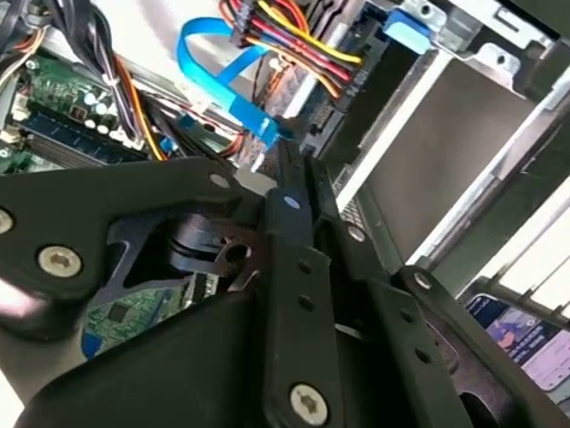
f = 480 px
Prompt: depth from camera for point (524, 250)
Response: 16.7 in

Prompt: Distance of point (431, 7) from the lens?
Response: 6.7 in

Prompt: Check which of point (125, 422) and point (324, 215) is farther from the camera.
Response: point (324, 215)

Prompt: How far does the camera sit from point (443, 73)?
Response: 12.1 in

